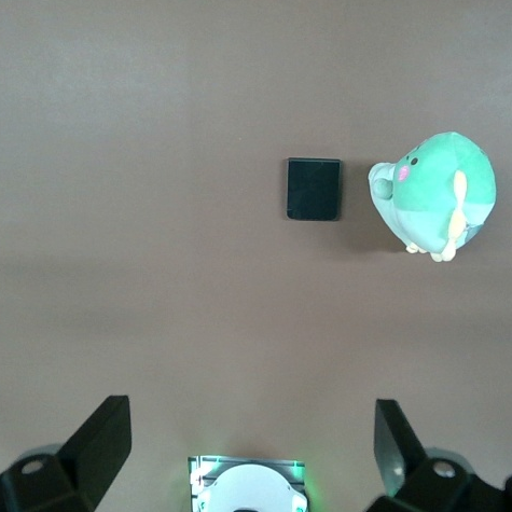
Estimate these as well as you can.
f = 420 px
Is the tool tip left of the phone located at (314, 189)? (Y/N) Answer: Y
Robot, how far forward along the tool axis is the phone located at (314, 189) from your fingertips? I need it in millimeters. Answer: 432 mm
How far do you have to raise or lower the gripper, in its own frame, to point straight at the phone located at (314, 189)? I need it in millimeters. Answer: up by 105 mm
